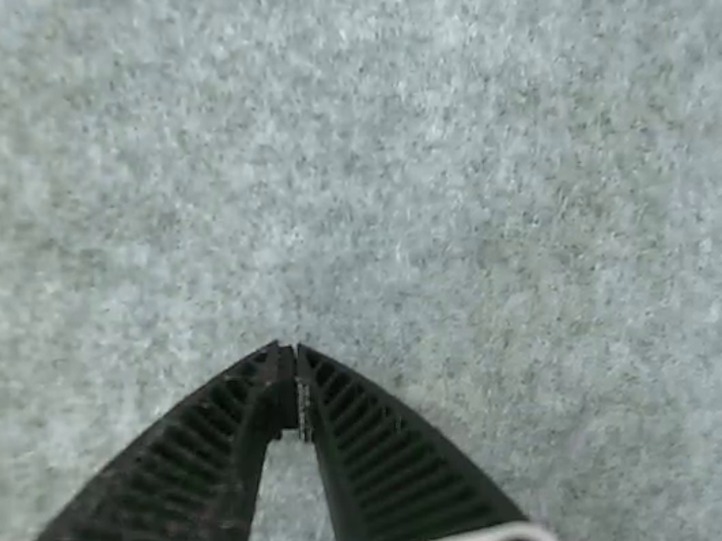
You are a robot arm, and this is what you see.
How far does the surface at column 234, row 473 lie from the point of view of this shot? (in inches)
Roughly 3.7 inches
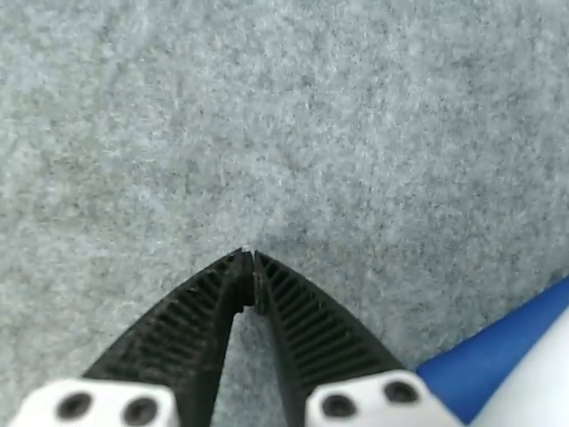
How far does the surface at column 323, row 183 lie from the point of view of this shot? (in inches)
Roughly 5.4 inches
